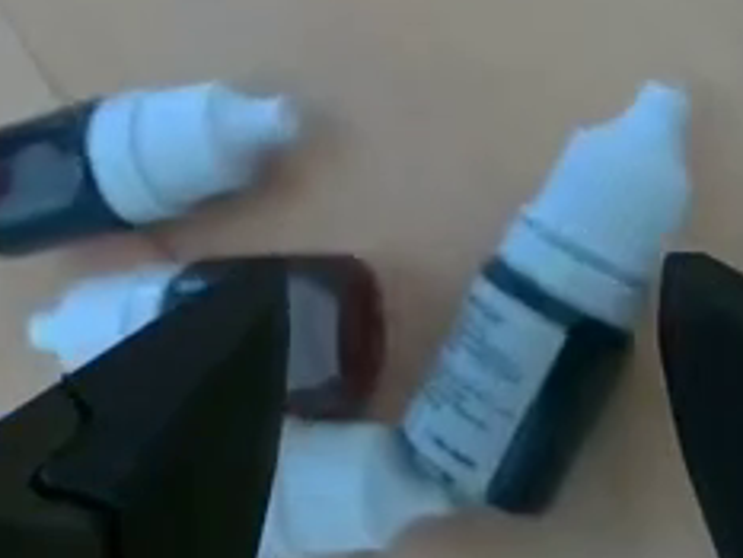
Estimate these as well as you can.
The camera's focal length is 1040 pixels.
Not the length, the width: how wide is the white cap located at (x=183, y=138) (millimetres)? Answer in JSON.
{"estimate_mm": 14}
Can u tell how long the white cap located at (x=183, y=138) is
Use millimetres. Answer in JSON.
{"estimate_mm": 27}
How far is the white cap located at (x=183, y=138) from where the picture was taken (millimetres)? Answer in JSON.
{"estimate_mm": 132}
